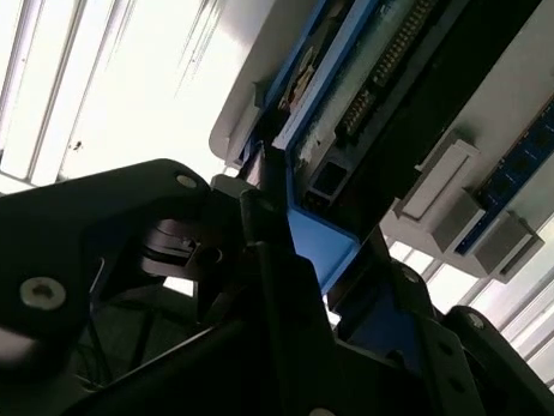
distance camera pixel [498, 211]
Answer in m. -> 0.262 m
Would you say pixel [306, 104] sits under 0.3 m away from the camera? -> Yes
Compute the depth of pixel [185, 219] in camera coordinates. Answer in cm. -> 10.9 cm
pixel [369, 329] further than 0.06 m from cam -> Yes
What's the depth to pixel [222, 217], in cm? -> 11.7 cm
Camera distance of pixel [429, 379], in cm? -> 8.7 cm
